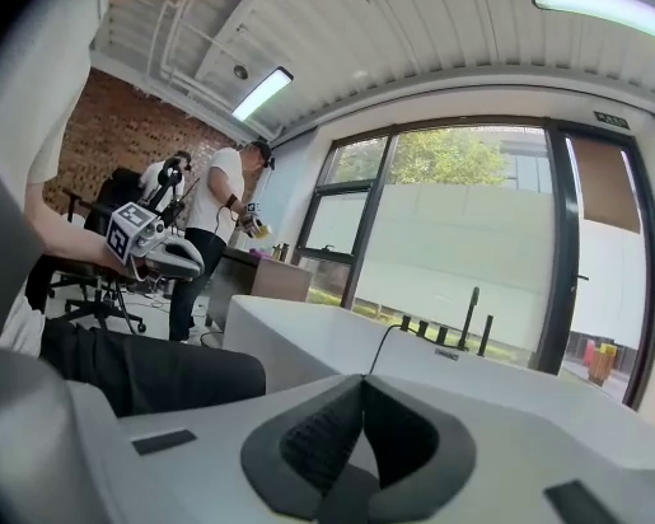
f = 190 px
What's the depth of the tub seen at (321, 333) in this frame in millimeters? Just the number.
1055
Say the depth of the point at (501, 163). I need it in millimeters. Just the number.
1128
Which is the far one, the point at (434, 163) or the point at (492, 164)?
point at (434, 163)
Identify the one closer to the camera: the point at (295, 143) or the point at (497, 267).
point at (497, 267)
